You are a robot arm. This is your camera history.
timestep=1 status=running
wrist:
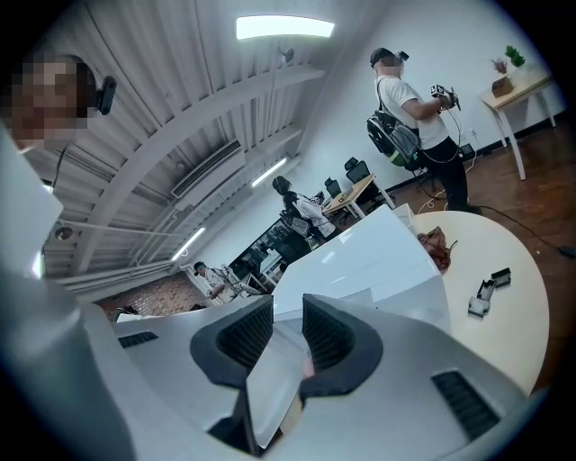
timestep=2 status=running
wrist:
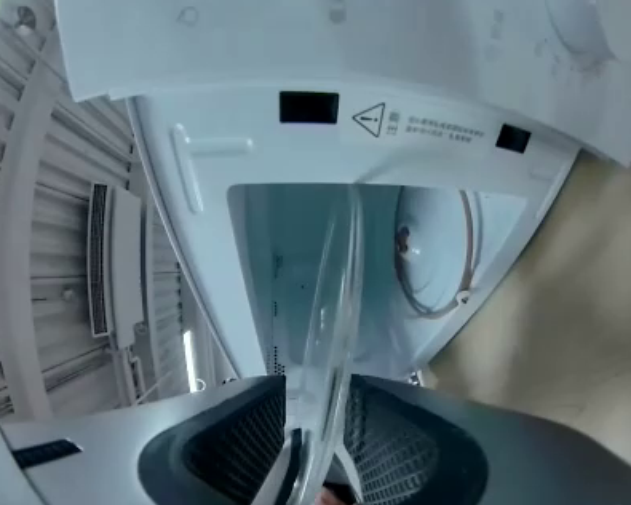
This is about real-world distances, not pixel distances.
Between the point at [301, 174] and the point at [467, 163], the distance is 0.08 m.
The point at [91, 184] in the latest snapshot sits 1.73 m from the camera.
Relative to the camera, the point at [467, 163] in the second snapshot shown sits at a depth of 0.10 m.
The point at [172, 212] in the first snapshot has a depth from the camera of 2.12 m.
